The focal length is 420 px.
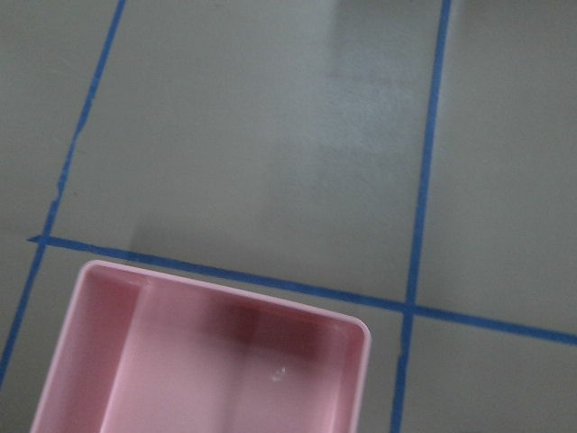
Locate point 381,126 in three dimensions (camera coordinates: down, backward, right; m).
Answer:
(-0.100, -0.471, 0.104)

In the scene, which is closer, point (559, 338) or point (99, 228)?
point (559, 338)

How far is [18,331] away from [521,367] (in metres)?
0.517

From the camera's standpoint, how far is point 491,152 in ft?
1.485

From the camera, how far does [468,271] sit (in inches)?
16.77

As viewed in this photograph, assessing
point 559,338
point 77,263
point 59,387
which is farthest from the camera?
point 77,263

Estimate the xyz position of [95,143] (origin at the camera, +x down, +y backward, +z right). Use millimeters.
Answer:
(-84, -493, -230)

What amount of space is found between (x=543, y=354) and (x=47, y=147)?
584 mm

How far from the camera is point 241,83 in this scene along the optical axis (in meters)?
0.498

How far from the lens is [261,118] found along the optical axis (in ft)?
1.591

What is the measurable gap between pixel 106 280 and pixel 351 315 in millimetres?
238

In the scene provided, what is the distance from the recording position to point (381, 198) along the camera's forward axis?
0.451 m

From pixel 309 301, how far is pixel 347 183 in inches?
5.29

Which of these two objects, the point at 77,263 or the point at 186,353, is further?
the point at 77,263

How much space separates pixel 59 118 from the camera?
505 mm

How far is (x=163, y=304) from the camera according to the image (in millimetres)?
439

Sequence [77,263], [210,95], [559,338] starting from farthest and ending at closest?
[210,95], [77,263], [559,338]

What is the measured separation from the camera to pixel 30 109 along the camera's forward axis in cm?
51.1

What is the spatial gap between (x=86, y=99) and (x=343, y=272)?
0.372m

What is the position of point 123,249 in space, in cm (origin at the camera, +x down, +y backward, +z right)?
(3.8, -45.9, -18.3)

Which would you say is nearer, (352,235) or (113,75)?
(352,235)

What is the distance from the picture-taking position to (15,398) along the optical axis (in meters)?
0.429

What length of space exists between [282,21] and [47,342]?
0.454m
